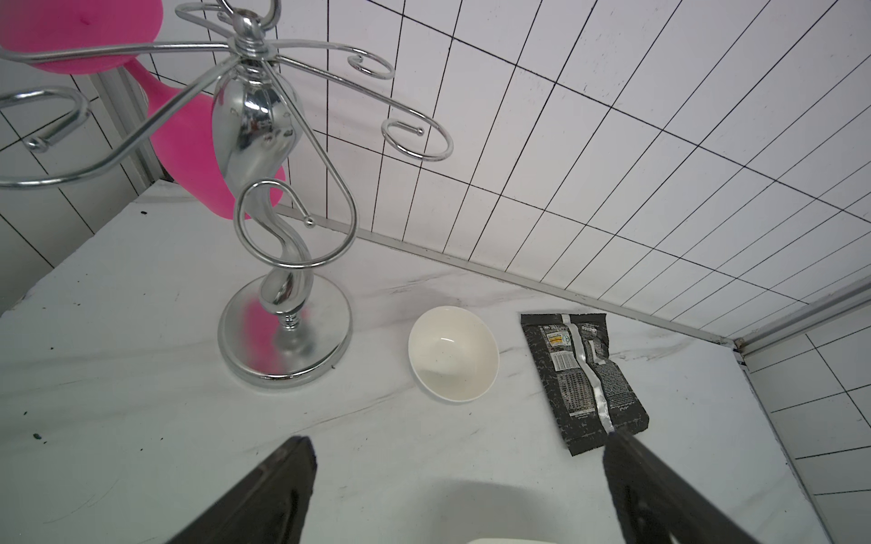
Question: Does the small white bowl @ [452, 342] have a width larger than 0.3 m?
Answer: no

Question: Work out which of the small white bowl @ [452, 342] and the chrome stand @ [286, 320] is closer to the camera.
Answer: the chrome stand

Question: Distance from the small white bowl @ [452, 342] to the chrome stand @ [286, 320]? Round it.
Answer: around 0.21 m

